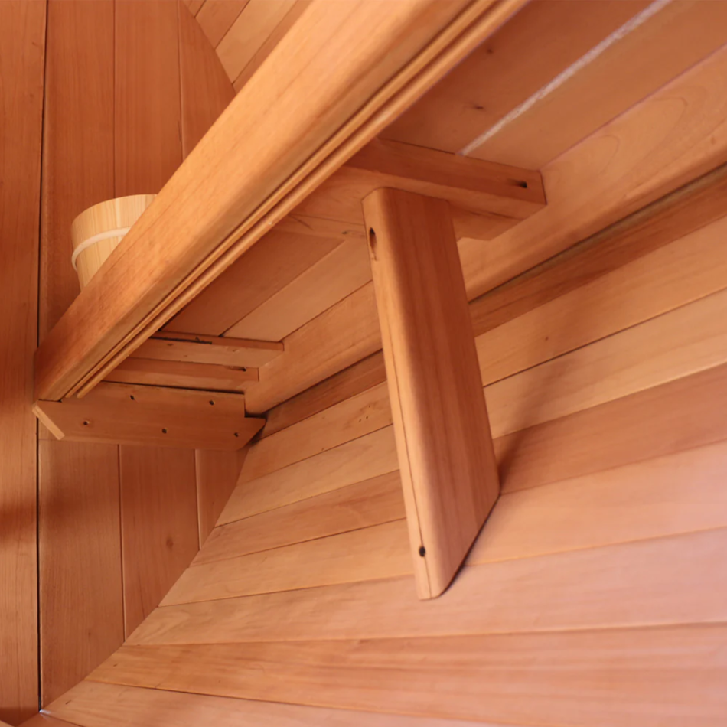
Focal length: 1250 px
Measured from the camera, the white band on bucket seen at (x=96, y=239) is 2.41 m away.
